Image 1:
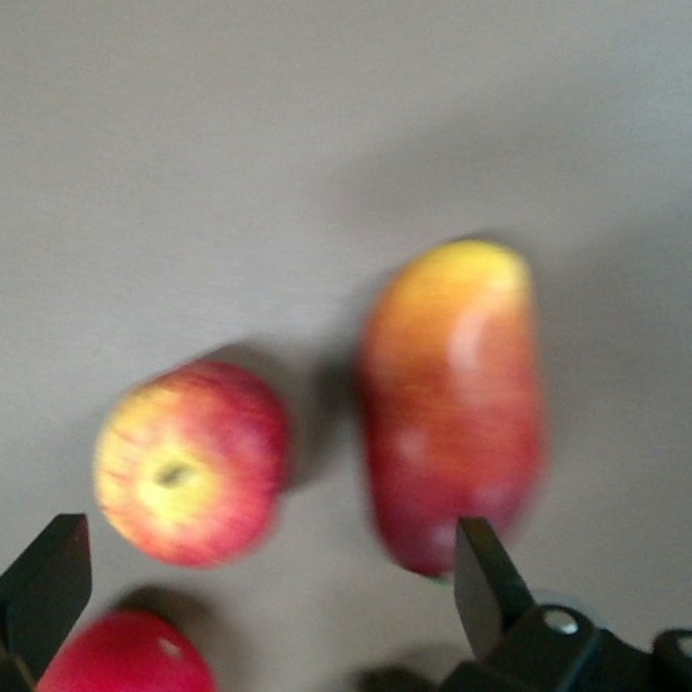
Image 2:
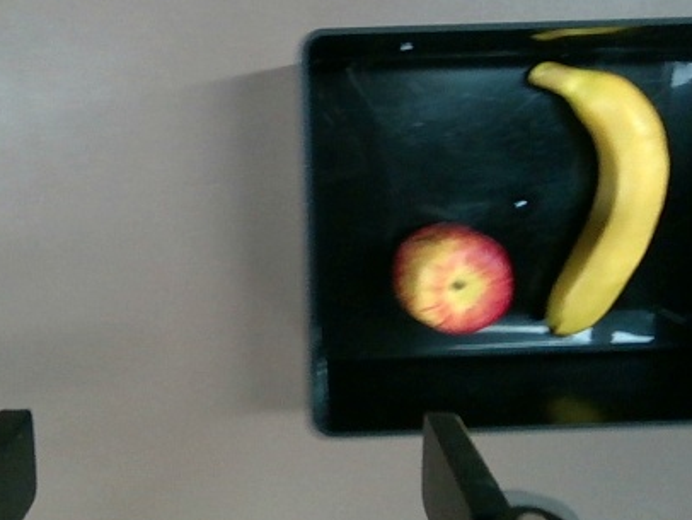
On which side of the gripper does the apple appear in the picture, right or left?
right
